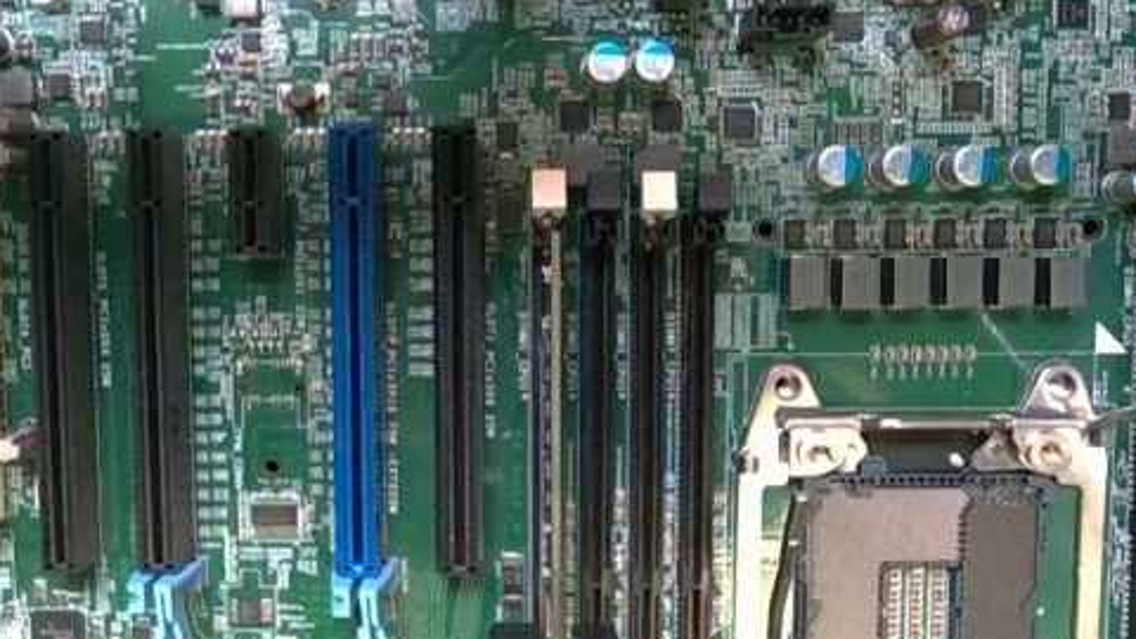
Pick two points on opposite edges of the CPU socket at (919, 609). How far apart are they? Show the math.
True size ~ 5.0 cm
Endpoints: (797, 607), (1036, 611)
Size in the image = sqrt((1036 - 797)**2 + (611 - 607)**2) = 239 px
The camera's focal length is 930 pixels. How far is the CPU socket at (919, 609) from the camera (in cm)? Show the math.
Distance from the camera = focal length * true size / size in the image = 930 * 5.0 / 239 = 19.5 cm
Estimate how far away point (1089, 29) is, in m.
0.187
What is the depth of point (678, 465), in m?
0.193
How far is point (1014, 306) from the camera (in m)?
0.185
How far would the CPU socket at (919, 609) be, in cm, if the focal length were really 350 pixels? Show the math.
Distance from the camera = focal length * true size / size in the image = 350 * 5.0 / 239 = 7.3 cm
